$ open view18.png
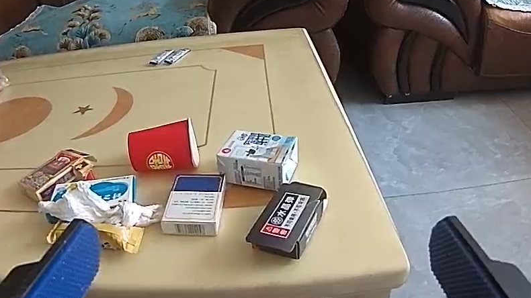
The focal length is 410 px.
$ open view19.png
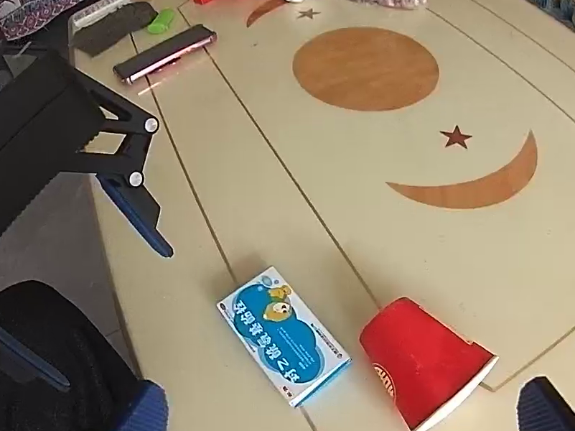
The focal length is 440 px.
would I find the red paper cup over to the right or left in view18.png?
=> left
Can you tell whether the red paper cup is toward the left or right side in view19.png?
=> right
